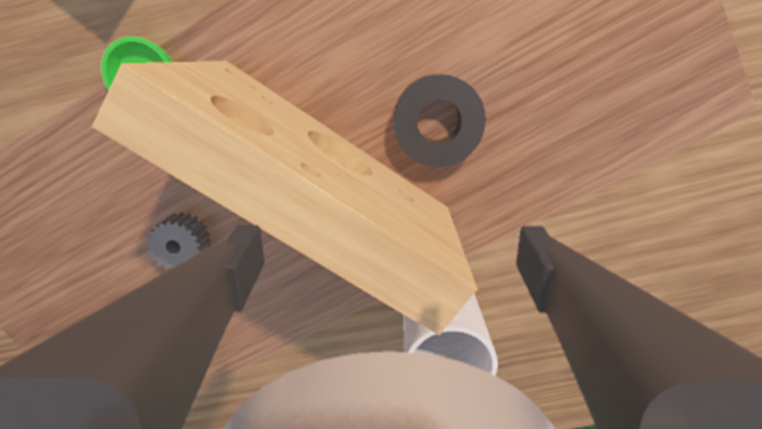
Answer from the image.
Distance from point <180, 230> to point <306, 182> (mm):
176 millimetres
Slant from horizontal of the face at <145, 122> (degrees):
0 deg
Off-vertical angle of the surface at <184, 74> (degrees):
0 deg
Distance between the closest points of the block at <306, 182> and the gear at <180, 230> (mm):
87 millimetres
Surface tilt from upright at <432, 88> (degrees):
90 deg
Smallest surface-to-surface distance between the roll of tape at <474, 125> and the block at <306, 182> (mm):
19 millimetres
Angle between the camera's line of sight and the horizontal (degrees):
70 deg
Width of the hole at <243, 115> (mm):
37 millimetres
